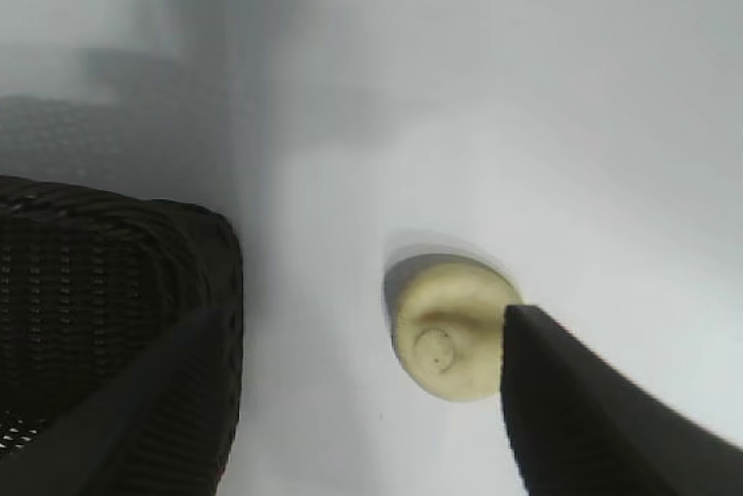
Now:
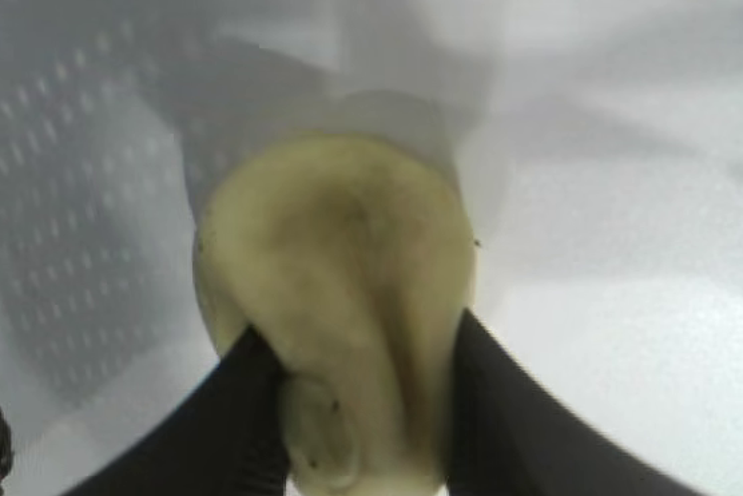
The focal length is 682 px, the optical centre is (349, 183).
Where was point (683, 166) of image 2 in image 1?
[594, 295]
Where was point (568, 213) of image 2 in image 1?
[551, 310]
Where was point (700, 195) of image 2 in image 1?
[601, 308]
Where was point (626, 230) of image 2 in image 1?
[573, 320]
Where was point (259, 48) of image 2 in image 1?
[437, 228]
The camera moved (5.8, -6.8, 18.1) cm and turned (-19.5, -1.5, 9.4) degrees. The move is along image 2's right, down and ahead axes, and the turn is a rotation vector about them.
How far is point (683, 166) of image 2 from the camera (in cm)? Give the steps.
In image 1: (594, 295)
Lens distortion: small
Corrected for the turn = (594, 295) rotated by (19.5, 1.5, -9.4) degrees = (614, 17)
Shift in y = 17 - 166 = -149 px
Pixels from centre = 17 - 183 = -166 px
Depth = (focal length * move down - pixels from centre * move ahead) / shift = (682 * (-6.8) - (-166) * 18.1) / (-149) = (-4637.6 - (-3004.6)) / (-149) = -1633 / (-149) = 11.0 cm
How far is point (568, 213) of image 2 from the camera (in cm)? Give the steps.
In image 1: (551, 310)
Lens distortion: small
Corrected for the turn = (551, 310) rotated by (19.5, 1.5, -9.4) degrees = (570, 40)
Shift in y = 40 - 213 = -173 px
Pixels from centre = 40 - 183 = -143 px
Depth = (focal length * move down - pixels from centre * move ahead) / shift = (682 * (-6.8) - (-143) * 18.1) / (-173) = (-4637.6 - (-2588.3)) / (-173) = -2049.3 / (-173) = 11.8 cm
